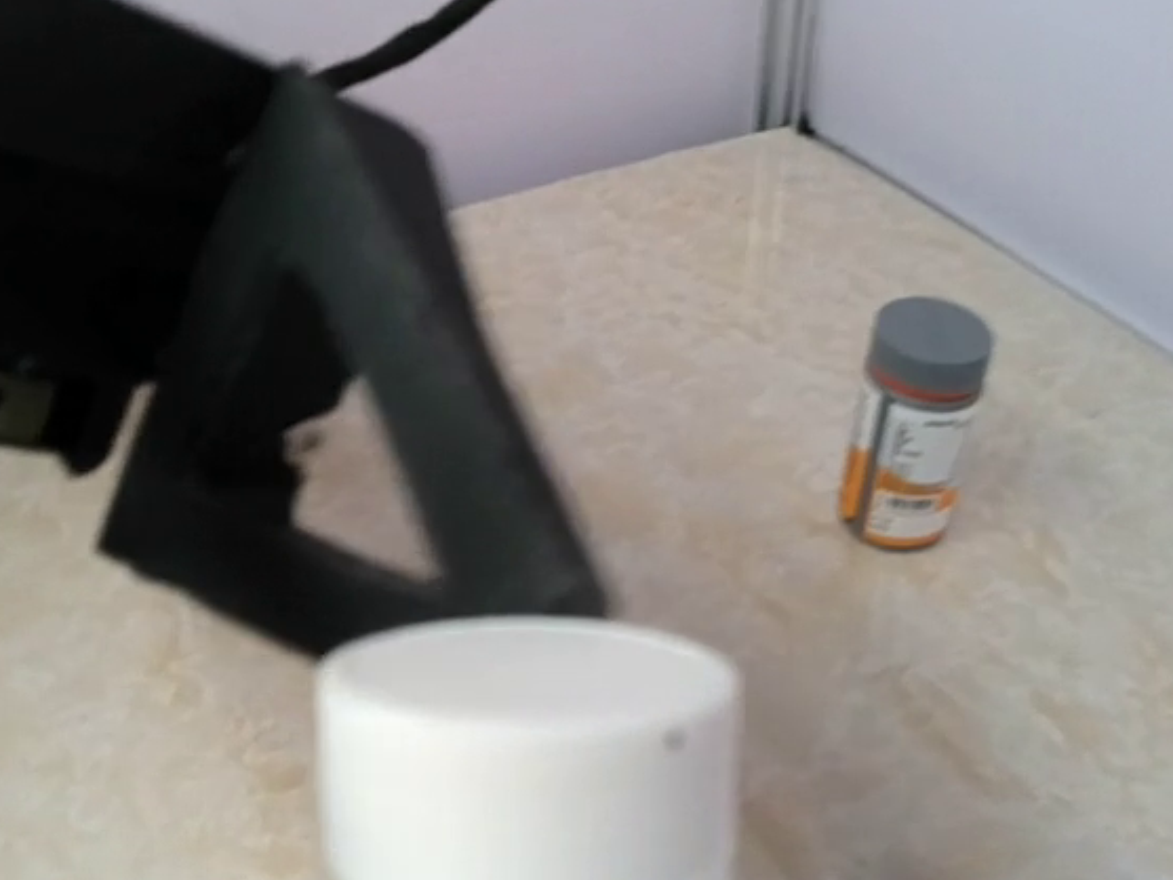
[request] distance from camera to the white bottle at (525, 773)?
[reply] 5.6 cm
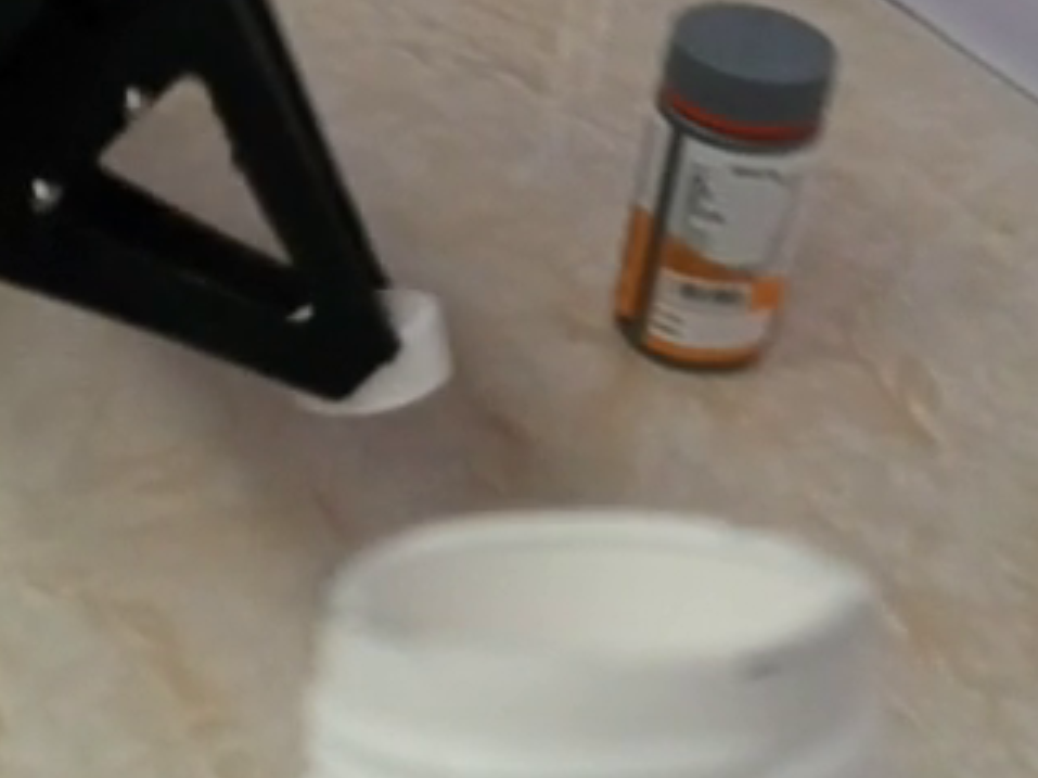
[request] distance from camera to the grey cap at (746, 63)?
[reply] 48.1 cm
